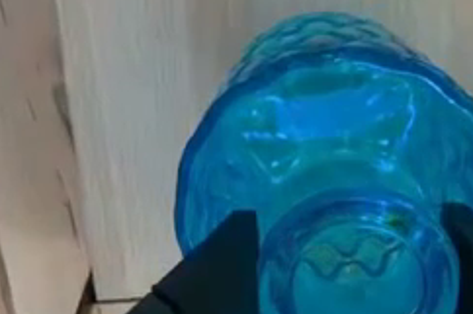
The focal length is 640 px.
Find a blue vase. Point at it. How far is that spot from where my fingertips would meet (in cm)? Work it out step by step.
Where the fingertips would meet: at (346, 239), depth ≈ 10.9 cm
Blue vase: at (343, 139), depth ≈ 10.8 cm
Forward = object depth − fingertip depth = 10.8 − 10.9 = -0.1 cm
Right of the fingertips ≈ -0.1 cm
Down from the fingertips ≈ -1.7 cm
Straight-line distance = √(forward² + right² + down²) = √((-0.1)² + (-0.1)² + (-1.7)²) = 1.7 cm
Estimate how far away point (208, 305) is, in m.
0.071
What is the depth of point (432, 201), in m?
0.111
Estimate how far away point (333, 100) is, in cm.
10.7
